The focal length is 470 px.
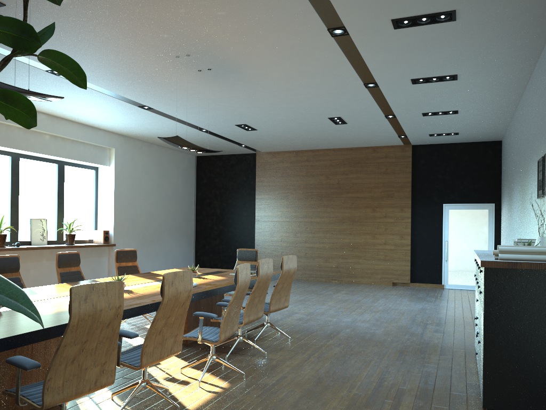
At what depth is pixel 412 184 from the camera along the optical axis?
12.4 meters

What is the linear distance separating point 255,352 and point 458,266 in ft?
26.5

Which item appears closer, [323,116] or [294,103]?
[294,103]

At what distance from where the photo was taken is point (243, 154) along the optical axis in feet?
46.6

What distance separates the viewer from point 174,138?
19.3 feet

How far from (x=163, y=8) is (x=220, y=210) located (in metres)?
9.81

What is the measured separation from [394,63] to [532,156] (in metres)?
2.35

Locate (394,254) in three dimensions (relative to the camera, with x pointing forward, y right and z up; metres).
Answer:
(12.46, 3.20, -0.74)

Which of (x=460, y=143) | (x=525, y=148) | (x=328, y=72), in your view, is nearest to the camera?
(x=328, y=72)

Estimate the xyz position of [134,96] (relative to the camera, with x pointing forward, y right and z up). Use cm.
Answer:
(817, -240, 224)

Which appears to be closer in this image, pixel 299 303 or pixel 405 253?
pixel 299 303

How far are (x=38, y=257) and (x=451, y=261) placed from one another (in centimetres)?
962

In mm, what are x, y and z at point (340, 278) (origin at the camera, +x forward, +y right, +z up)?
(12978, 1868, -1415)

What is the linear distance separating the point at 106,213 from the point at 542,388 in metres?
10.0

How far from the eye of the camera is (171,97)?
820 centimetres

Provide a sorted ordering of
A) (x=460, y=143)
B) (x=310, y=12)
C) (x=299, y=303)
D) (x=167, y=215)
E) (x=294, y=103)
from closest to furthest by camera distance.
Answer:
(x=310, y=12)
(x=294, y=103)
(x=299, y=303)
(x=460, y=143)
(x=167, y=215)

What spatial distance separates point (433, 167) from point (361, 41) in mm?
7292

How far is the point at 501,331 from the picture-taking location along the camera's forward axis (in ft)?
12.6

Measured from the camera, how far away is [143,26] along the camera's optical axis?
5.29 m

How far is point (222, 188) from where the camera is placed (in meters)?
14.5

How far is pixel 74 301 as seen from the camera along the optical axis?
277 centimetres

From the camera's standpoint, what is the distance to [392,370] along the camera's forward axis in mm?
4950

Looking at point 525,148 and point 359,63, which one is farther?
point 525,148
